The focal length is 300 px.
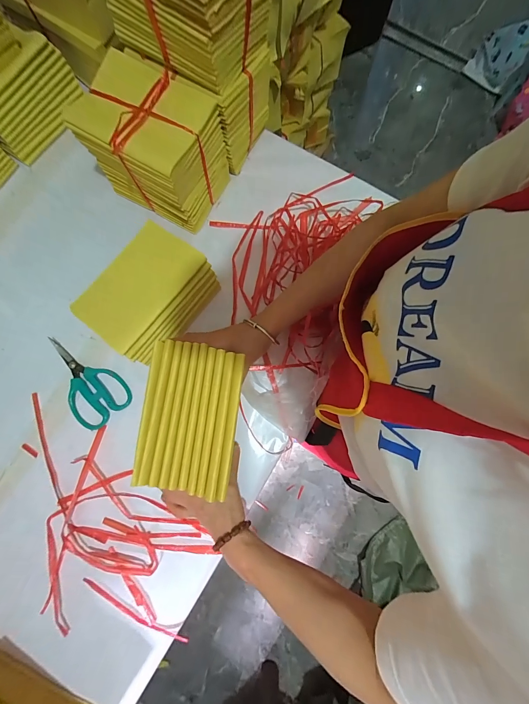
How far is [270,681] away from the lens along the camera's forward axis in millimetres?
1200

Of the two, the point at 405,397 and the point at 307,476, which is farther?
the point at 307,476

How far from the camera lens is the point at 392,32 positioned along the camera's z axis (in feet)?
5.637

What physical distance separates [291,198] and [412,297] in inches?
15.20

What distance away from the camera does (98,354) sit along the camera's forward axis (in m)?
0.465

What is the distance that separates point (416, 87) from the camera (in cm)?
169.5

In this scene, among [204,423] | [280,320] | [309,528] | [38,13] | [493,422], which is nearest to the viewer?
[493,422]

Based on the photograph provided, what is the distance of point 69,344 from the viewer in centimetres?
46.2

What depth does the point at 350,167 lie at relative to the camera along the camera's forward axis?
5.272 feet

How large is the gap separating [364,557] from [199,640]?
0.726 metres

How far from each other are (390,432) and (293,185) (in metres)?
0.507

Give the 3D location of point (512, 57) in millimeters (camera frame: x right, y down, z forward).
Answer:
(1298, -1542, 1570)

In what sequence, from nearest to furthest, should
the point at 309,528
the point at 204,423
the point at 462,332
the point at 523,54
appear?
the point at 462,332 → the point at 204,423 → the point at 309,528 → the point at 523,54

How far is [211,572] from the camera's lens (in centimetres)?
41.2

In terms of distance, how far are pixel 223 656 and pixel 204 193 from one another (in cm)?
159.7

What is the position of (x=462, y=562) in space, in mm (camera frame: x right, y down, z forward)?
(107, 114, 162)

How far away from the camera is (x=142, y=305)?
1.265 ft

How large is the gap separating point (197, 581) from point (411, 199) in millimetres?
540

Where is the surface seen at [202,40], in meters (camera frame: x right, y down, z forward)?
(-0.066, -0.330, 0.318)

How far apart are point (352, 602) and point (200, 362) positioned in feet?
0.980

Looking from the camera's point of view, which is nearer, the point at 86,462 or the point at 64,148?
the point at 86,462

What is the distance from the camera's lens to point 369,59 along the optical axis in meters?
1.741
